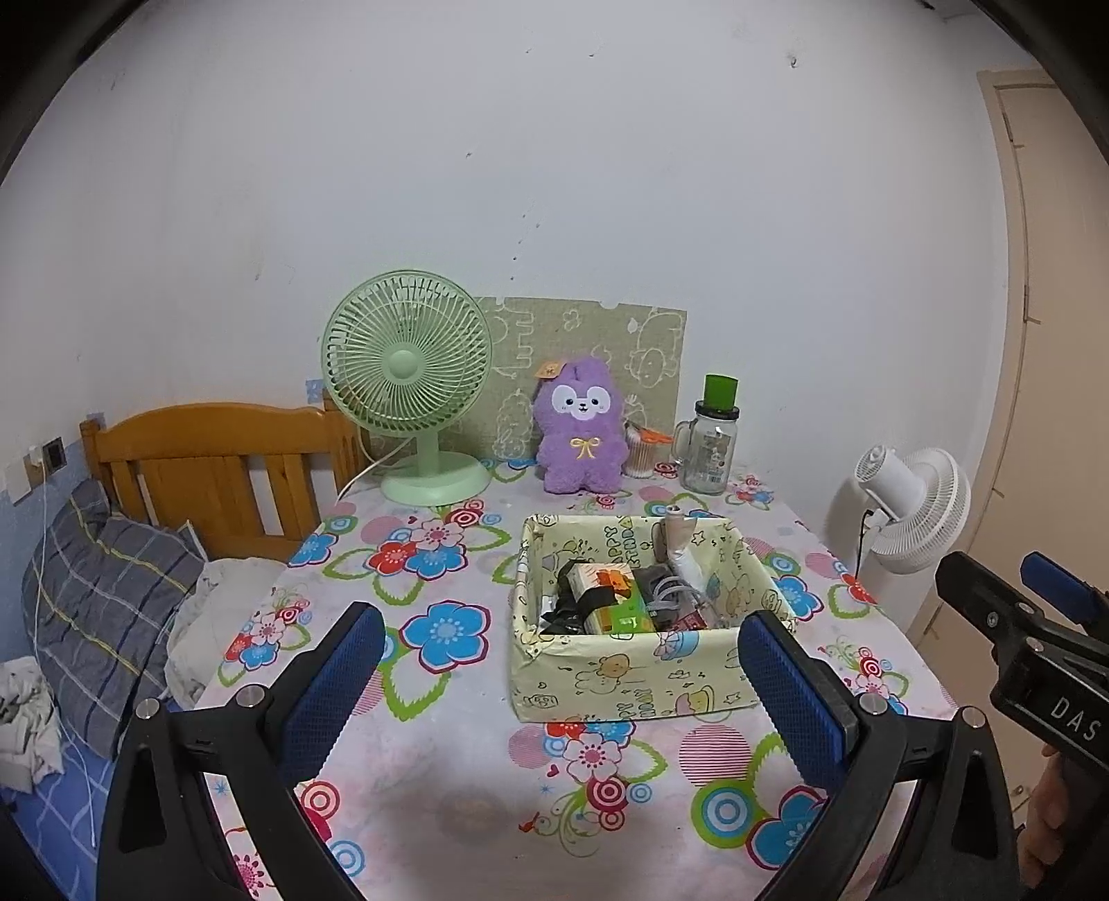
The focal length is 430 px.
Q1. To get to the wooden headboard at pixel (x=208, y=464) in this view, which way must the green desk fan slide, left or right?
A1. left

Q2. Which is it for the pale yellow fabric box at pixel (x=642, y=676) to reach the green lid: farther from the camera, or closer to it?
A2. farther

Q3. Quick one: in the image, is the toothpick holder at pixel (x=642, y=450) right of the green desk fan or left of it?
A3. right

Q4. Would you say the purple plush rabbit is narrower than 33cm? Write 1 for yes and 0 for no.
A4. 1

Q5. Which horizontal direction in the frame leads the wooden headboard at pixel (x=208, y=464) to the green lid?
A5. right

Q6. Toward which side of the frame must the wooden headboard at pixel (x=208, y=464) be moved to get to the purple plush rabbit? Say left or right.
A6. right

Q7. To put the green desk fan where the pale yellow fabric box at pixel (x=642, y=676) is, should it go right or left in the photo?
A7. right

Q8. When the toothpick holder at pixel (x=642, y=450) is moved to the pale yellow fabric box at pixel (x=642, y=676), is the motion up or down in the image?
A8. down

